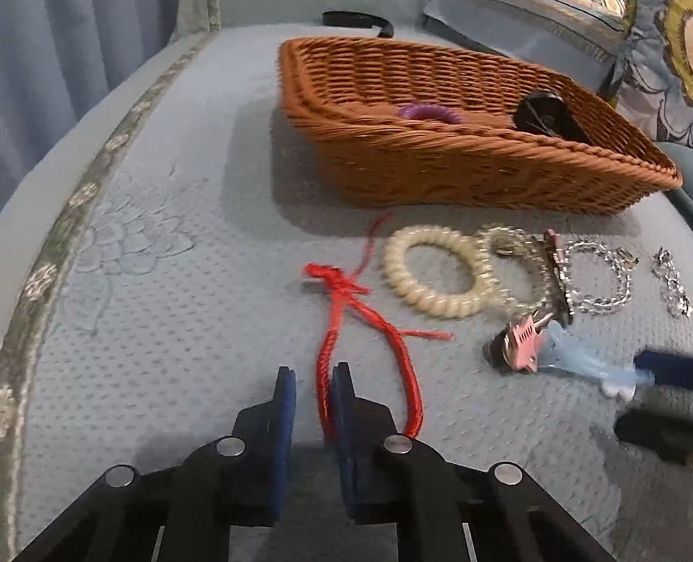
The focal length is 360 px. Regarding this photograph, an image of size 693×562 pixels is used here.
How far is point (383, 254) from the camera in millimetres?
174

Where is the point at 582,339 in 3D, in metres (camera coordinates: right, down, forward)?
(0.117, 0.027, 0.148)

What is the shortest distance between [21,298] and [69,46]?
567 mm

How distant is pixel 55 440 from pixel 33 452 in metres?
0.01

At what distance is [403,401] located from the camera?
126mm

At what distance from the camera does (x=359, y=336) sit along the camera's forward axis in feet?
0.47

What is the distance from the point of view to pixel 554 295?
0.16 m

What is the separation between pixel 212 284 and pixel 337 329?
62 millimetres

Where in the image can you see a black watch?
[544, 116]

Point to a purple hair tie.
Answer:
[427,112]

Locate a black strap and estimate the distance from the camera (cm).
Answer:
(354, 20), 78.6 cm

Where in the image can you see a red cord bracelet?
[342,312]

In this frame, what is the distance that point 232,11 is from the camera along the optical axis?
2.556 feet

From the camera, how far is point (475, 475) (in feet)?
0.23

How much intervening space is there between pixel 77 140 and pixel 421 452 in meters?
0.43

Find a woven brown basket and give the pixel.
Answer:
(477, 172)

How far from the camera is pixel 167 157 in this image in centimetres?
23.5

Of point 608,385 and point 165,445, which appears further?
point 608,385

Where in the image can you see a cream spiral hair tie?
(439, 271)

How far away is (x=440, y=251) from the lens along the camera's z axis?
0.18 meters

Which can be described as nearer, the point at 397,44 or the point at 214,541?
the point at 214,541

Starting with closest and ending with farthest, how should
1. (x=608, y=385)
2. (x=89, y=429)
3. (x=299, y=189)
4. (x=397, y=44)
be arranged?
(x=89, y=429), (x=608, y=385), (x=299, y=189), (x=397, y=44)

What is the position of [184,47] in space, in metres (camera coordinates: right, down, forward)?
(-0.347, -0.529, 0.618)
